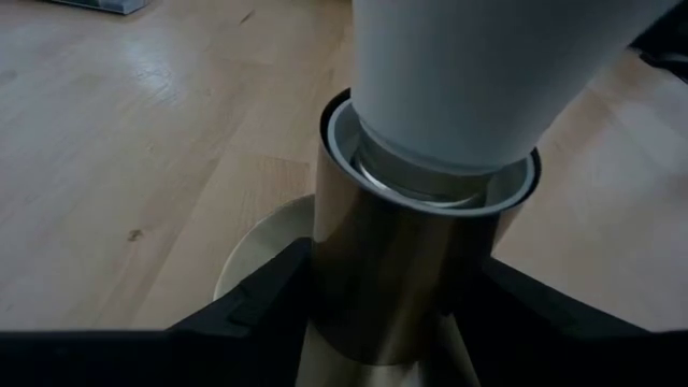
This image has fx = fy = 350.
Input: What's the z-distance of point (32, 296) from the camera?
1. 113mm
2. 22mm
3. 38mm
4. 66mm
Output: 1.
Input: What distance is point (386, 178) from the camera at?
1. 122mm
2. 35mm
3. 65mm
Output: 3.
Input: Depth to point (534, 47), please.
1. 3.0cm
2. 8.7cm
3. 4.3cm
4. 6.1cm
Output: 3.
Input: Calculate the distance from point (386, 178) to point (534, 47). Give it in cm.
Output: 3.1cm.
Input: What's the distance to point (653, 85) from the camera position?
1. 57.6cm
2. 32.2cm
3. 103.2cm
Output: 2.
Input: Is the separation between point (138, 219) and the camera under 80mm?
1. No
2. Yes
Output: 1.
